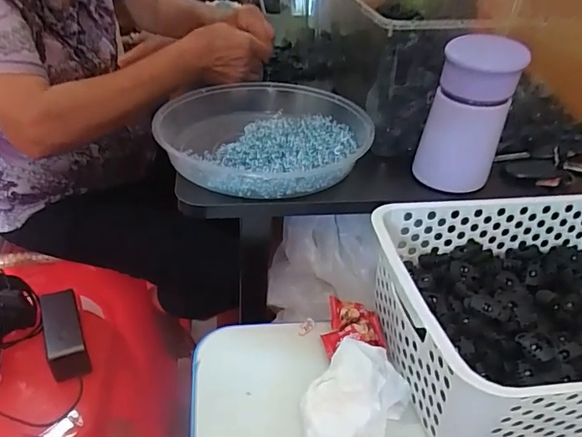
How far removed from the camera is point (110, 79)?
0.590 meters

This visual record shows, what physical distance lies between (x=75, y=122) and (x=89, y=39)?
0.305 meters

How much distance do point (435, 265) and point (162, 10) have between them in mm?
780

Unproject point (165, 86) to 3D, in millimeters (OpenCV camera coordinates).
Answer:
(-164, -169, 622)

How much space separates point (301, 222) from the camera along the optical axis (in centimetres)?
53.6

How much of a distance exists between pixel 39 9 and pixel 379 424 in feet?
2.298

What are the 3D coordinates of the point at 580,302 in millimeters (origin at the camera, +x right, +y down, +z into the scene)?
(264, 79, 465)

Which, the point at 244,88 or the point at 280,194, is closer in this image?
the point at 280,194

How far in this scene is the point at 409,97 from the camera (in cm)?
59.0

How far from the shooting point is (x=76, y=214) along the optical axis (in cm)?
72.8

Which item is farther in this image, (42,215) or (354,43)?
(354,43)

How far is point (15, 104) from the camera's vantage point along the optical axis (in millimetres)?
539

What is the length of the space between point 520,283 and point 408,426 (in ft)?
0.576

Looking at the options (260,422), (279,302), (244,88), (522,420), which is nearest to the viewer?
(522,420)

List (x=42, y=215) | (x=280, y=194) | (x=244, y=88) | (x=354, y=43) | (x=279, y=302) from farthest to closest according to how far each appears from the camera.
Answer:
(x=354, y=43), (x=42, y=215), (x=244, y=88), (x=279, y=302), (x=280, y=194)

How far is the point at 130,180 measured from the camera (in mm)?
855

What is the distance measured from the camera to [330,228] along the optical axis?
0.529 m

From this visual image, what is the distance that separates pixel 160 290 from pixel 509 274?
54.8 cm

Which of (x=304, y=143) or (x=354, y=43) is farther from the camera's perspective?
(x=354, y=43)

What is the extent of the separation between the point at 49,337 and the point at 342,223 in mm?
410

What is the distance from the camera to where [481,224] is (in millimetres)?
487

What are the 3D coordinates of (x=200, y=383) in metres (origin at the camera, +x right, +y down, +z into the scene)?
(-0.081, 0.147, 0.412)

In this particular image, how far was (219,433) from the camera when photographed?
37.0 cm
